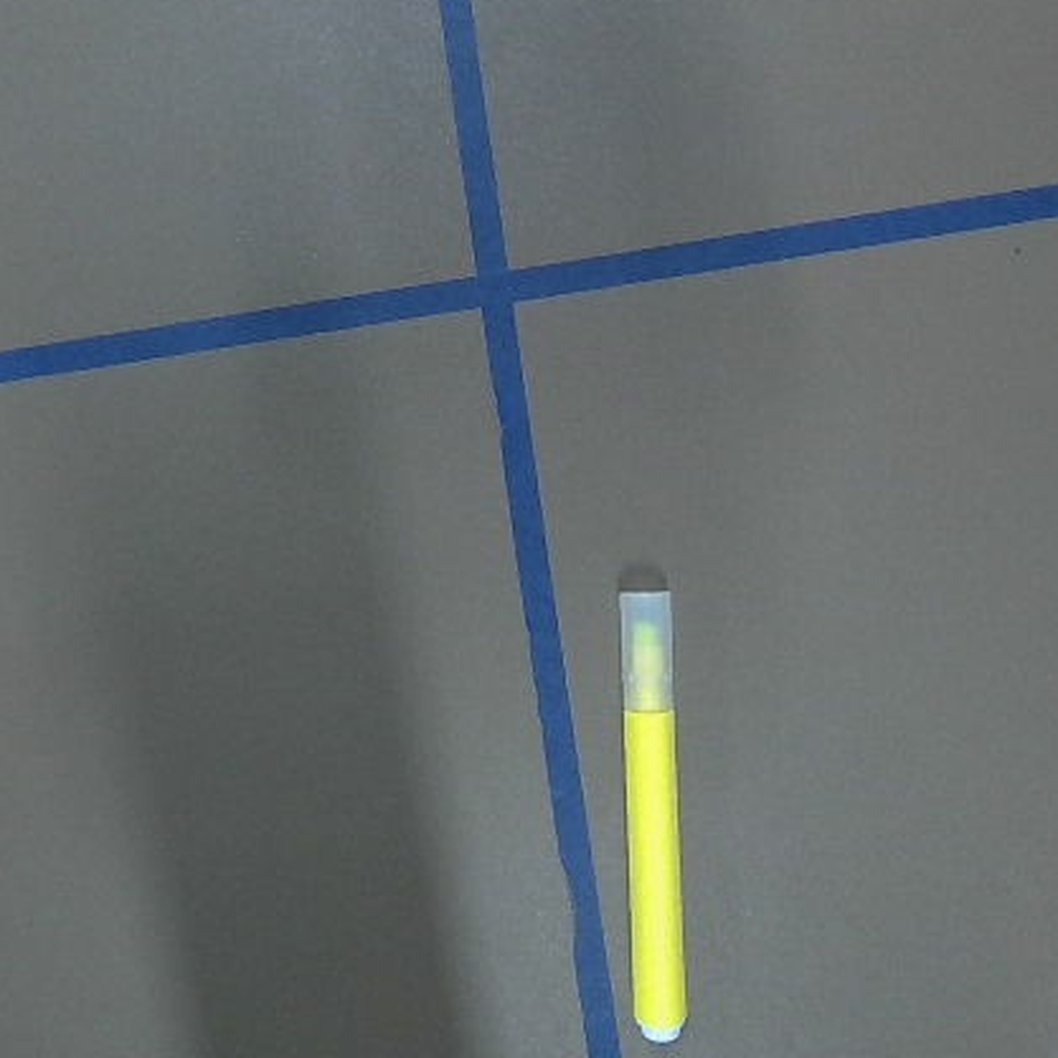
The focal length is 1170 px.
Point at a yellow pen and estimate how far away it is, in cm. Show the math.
Location: (650, 808)
Endpoints: (646, 587), (660, 1044)
Span in pixels = √((660 - 646)² + (1044 - 587)²) = 457 px
True span ≈ 14.0 cm
Distance = focal length · true span / span in pixels = 1170 · 14.0 / 457 = 35.8 cm
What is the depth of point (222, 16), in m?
0.375
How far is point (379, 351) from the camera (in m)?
0.371
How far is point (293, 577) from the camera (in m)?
0.372
